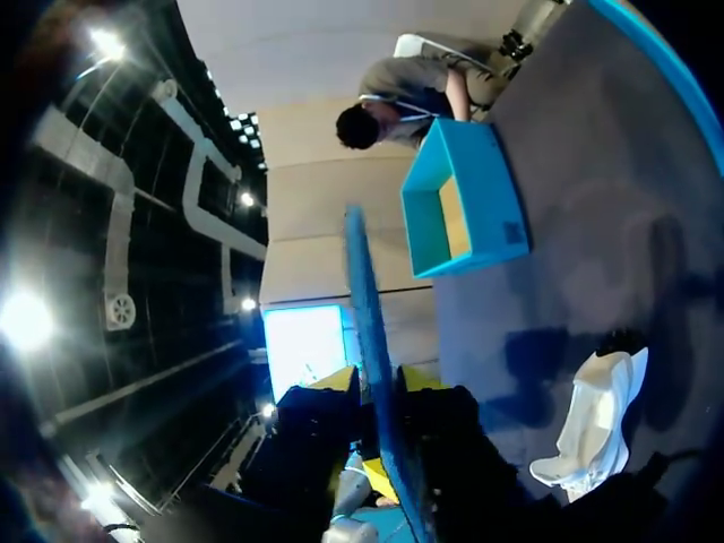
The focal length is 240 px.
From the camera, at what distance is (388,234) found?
234.7 centimetres

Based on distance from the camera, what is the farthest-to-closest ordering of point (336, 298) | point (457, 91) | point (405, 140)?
point (336, 298) > point (405, 140) > point (457, 91)

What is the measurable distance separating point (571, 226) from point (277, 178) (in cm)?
256.0

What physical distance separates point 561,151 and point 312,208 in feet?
7.47

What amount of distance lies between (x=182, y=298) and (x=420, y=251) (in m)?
4.51

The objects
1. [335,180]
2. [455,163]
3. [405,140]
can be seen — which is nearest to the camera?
[455,163]

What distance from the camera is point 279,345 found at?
1.75 m

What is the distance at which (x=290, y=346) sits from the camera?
176.2 cm

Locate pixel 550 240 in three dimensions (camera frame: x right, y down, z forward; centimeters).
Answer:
(30.0, -6.6, 33.4)

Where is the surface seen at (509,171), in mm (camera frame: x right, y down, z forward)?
(273, -222, 405)

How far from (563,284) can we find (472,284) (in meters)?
0.33

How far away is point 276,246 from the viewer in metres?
2.23

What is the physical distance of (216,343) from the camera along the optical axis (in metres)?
4.08

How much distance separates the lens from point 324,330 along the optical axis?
1833 millimetres

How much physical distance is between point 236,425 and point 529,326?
6.19 metres

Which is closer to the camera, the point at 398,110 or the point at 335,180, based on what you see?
the point at 398,110

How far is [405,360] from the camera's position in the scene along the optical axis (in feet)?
6.73

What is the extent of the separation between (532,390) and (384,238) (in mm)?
2047

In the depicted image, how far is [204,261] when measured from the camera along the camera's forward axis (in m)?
3.95

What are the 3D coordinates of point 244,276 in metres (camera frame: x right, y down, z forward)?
(-3.293, -0.041, 5.242)

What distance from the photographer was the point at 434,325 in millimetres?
2049

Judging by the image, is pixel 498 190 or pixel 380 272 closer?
pixel 498 190

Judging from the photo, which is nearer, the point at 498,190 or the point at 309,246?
the point at 498,190
